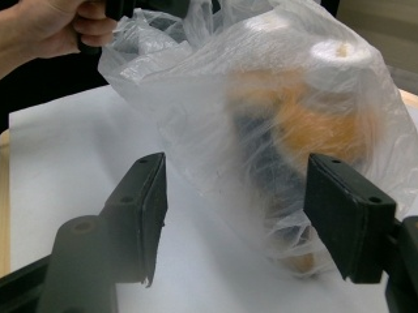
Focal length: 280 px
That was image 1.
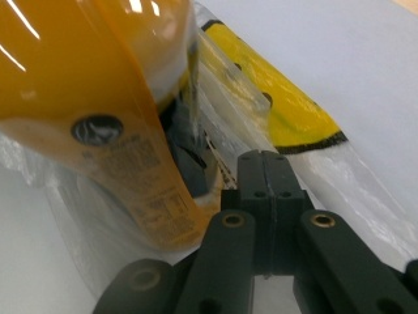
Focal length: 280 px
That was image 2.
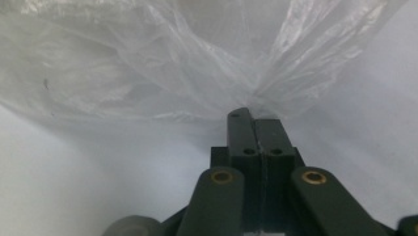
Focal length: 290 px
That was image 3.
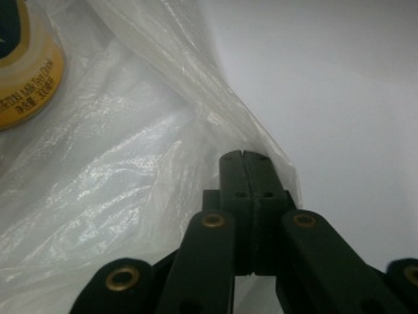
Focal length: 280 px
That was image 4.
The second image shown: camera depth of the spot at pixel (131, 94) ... 2.7 in
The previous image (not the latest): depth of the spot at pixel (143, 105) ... 5.8 in
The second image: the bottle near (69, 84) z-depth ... 2.5 in
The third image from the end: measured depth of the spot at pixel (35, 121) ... 2.6 in
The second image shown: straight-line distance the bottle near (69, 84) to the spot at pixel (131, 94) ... 0.5 in
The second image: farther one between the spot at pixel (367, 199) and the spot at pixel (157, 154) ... The spot at pixel (367, 199)
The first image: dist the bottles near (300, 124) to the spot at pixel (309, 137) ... 0.3 in
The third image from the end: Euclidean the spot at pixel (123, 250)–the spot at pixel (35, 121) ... 4.5 in
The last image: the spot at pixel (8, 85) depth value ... 4.4 in
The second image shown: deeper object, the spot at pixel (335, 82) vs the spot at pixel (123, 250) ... The spot at pixel (335, 82)
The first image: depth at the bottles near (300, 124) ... 6.3 in
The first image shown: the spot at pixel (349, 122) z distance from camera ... 5.9 in
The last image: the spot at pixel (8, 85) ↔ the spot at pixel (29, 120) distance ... 0.8 in
